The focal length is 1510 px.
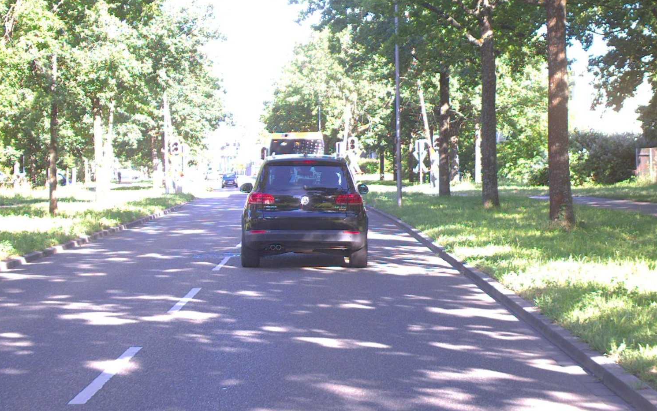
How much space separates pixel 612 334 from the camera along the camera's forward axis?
38.0ft

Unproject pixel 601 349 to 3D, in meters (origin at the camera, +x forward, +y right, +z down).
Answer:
(11.63, 2.10, 1.11)

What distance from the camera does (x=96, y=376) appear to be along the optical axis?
10888 millimetres

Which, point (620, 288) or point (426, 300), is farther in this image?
point (426, 300)

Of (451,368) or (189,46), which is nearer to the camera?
(451,368)

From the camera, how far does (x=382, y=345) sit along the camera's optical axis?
1268cm

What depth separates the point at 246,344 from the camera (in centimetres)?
1275

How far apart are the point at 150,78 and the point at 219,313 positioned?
4053 centimetres

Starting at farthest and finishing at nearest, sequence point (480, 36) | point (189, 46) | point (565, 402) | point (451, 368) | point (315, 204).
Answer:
point (189, 46), point (480, 36), point (315, 204), point (451, 368), point (565, 402)

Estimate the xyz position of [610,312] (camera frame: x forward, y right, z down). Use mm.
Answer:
(13313, 2495, 940)

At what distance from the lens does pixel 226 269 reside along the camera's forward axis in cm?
2156

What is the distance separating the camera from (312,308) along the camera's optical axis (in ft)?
51.9

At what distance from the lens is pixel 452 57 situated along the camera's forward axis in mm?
44484

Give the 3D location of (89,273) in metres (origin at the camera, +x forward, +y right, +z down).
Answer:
(21.56, -3.39, 0.96)

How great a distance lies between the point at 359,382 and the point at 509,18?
100ft

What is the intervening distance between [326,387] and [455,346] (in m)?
2.62

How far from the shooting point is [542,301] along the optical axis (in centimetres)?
1556

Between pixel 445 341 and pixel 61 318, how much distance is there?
447 cm

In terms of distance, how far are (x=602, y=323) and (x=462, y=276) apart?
7.59 meters

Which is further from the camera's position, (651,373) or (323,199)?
(323,199)

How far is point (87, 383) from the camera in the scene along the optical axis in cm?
1053

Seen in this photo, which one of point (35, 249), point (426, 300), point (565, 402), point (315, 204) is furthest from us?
point (35, 249)

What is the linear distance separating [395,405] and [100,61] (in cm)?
3709
